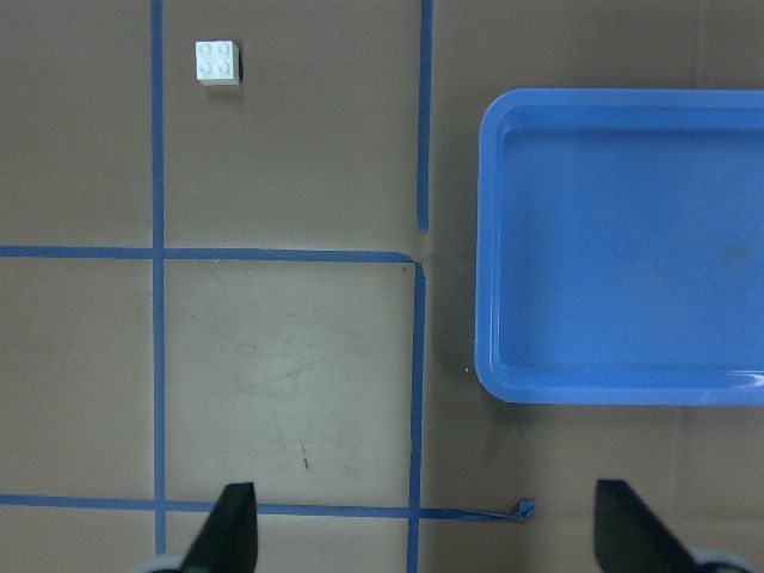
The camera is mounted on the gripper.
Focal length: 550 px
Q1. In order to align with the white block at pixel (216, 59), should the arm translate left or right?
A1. left

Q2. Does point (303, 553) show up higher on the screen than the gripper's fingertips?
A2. no

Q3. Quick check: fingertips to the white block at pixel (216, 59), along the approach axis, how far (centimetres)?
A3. about 34.5 centimetres

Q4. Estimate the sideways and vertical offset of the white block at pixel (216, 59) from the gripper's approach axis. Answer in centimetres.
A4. left 16.1 centimetres, then up 21.9 centimetres

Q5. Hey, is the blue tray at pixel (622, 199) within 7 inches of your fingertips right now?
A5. no

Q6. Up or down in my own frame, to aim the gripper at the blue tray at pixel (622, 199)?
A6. up

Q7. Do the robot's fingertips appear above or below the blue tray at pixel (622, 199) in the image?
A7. below

